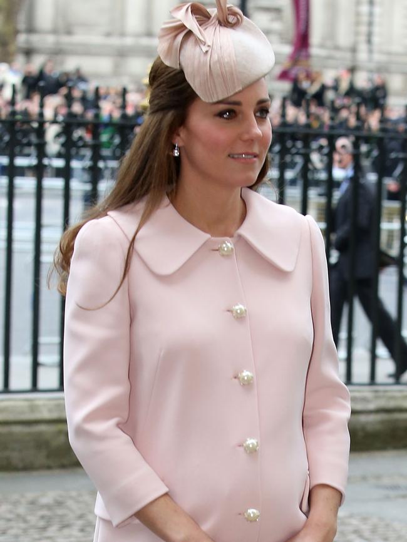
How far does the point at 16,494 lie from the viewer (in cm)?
549

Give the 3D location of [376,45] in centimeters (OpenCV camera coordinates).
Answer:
(633, -828, 4372)

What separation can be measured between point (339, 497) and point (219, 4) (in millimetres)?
943

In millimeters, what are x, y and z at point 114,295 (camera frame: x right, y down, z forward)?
(-160, 43, 2135)

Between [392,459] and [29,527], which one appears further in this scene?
[392,459]

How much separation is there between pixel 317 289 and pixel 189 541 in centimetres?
57

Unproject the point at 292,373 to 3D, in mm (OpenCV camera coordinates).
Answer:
(165, 189, 2203)

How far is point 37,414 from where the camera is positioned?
5887mm

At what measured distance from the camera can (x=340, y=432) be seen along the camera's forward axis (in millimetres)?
2295

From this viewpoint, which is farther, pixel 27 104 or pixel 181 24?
pixel 27 104

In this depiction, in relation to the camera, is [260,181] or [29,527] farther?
[29,527]

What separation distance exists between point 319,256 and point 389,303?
10175 mm

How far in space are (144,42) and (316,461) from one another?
36614 millimetres

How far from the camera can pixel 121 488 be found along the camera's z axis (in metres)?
2.08

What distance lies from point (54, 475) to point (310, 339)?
12.6ft

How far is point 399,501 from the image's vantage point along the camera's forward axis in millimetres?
5543

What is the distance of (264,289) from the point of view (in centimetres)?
224

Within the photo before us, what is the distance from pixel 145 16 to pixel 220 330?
37725 mm

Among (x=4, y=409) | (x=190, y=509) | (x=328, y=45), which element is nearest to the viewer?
(x=190, y=509)

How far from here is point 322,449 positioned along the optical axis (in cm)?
227

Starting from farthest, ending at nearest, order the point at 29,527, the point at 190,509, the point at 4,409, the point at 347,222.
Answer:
1. the point at 347,222
2. the point at 4,409
3. the point at 29,527
4. the point at 190,509

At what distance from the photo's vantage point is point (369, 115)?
7.40 m

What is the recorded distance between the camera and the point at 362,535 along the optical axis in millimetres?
4918
